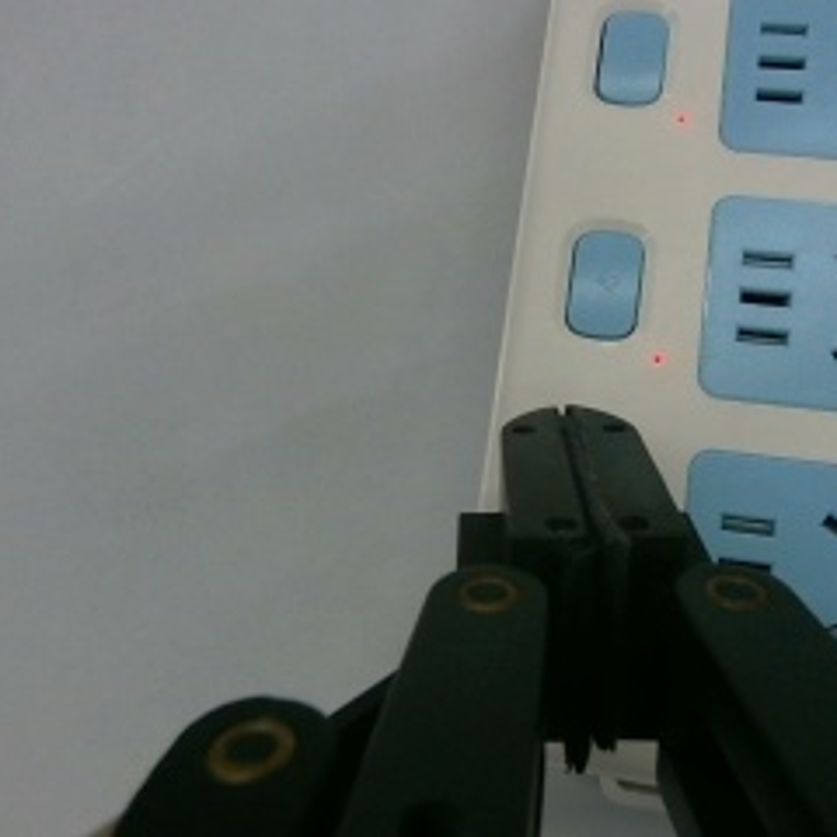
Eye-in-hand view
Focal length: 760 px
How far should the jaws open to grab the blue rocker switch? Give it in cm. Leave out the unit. 1.1
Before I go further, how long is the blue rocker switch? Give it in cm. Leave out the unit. 1.8
